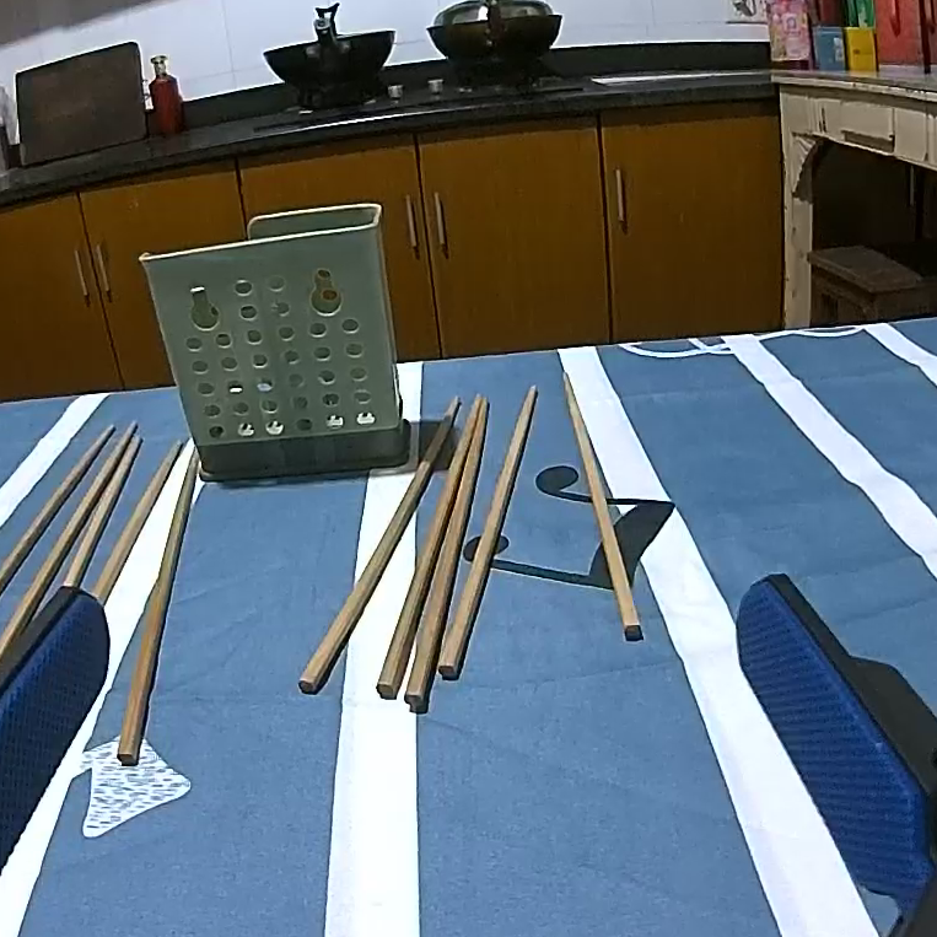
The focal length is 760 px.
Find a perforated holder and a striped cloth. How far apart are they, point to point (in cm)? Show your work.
Perforated holder: pixel (273, 324), depth ≈ 40.7 cm
Striped cloth: pixel (559, 917), depth ≈ 17.6 cm
Offset in the image plane ≈ 22.1 cm
Depth offset = 40.7 - 17.6 = 23.1 cm
Distance = √(offset in the image plane² + depth offset²) = √(22.1² + 23.1²) = 32.0 cm
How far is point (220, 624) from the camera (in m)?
0.321
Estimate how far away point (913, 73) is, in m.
1.542
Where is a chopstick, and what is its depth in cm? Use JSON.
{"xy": [593, 474], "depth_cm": 40.2}
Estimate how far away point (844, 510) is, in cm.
33.7
